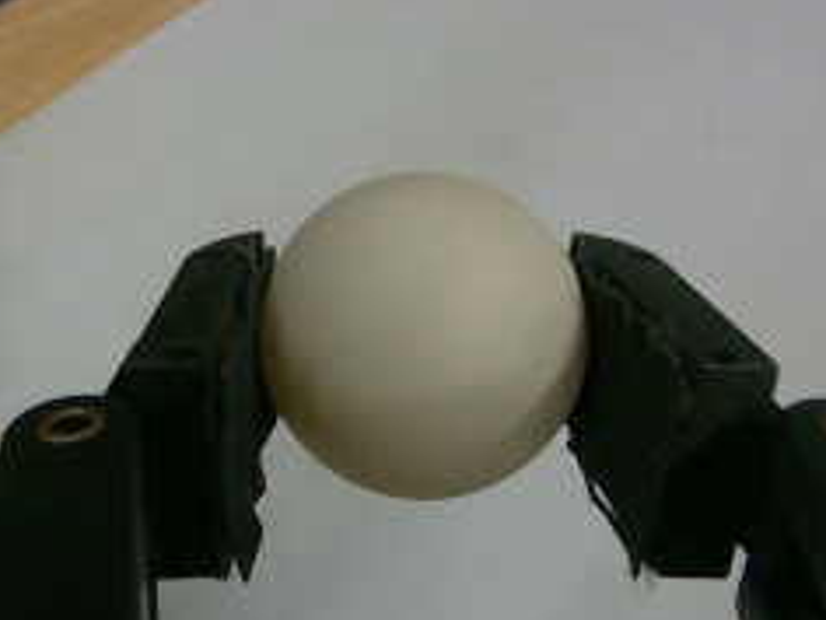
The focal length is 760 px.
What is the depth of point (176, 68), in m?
0.343
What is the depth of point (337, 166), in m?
0.313
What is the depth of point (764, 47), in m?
0.347
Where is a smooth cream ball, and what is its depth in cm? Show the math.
Pixel: (421, 334)
Edge pixels: (264, 336), (586, 336)
Apparent span = 586 - 264 = 322 px
Actual span ≈ 3.8 cm
Distance from the camera = focal length × actual span / apparent span = 760 × 3.8 / 322 = 9.0 cm
